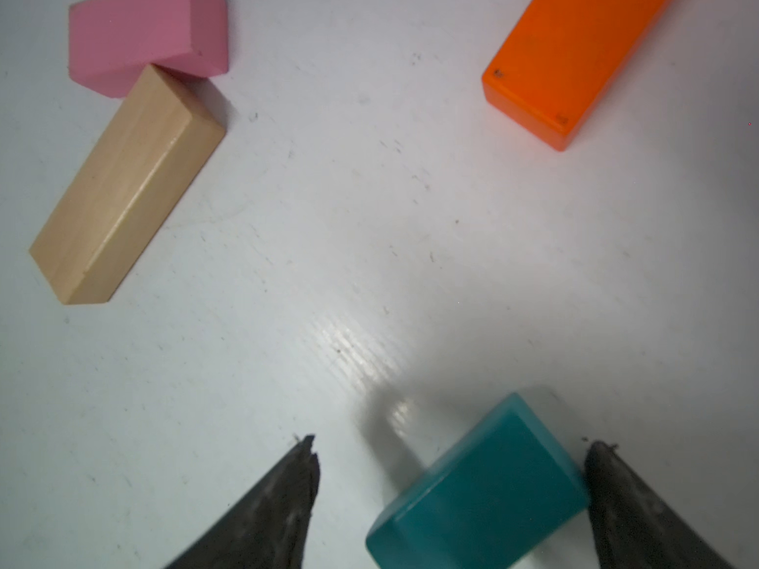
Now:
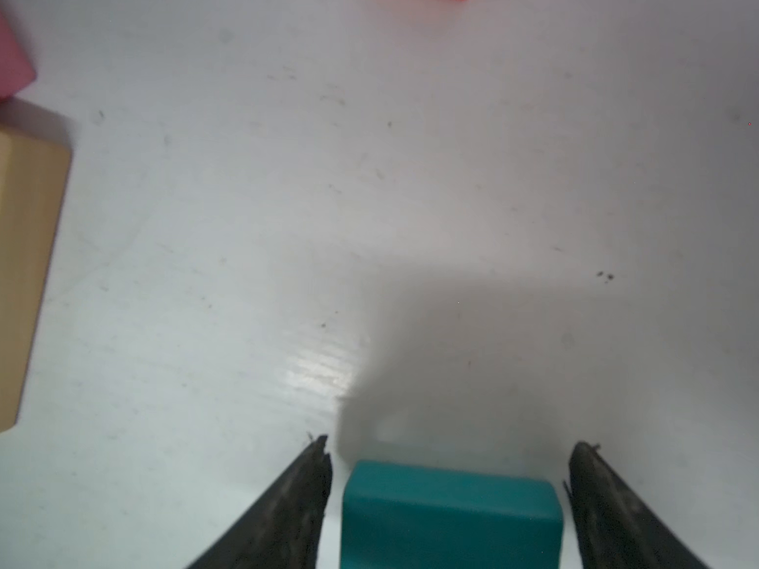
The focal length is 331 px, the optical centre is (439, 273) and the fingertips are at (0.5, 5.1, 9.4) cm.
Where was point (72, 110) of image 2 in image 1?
[239, 104]
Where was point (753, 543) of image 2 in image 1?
out of view
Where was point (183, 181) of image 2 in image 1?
[288, 189]
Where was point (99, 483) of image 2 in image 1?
[137, 375]
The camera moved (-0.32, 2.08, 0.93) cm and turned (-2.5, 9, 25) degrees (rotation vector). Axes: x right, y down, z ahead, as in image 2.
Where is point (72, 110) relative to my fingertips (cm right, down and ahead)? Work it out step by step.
Same point in image 1: (239, 104)
Lens distortion: small
Without the rotation = (239, 104) rotated by (2.5, -9, -25) degrees = (88, 191)
Disparity in y = 191 - 110 = 81 px
Pixels from centre = 191 - 273 = -82 px
Depth = (focal length * move down - pixels from centre * move ahead) / disparity = (331 * 2.08 - (-82) * 0.93) / 81 = (688.48 - (-76.26)) / 81 = 764.74 / 81 = 9.4 cm
Right of the camera: about -10.5 cm
Down from the camera: about -4.3 cm
Offset = (right, down, depth) - fingertips = (-10.5, -4.3, 9.4) - (0.5, 5.1, 9.4) = (-11.0, -9.4, 0.0) cm
Between the fingers? no
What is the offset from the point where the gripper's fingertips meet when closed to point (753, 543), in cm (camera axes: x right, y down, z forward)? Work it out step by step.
Same point in image 1: out of view, so can't triangulate
Depth by eye: about 10.1 cm
Right of the camera: about 9.6 cm
Down from the camera: about 7.7 cm
Offset = (right, down, depth) - fingertips = (9.6, 7.7, 10.1) - (0.5, 5.1, 9.4) = (9.1, 2.6, 0.7) cm
Between the fingers? no
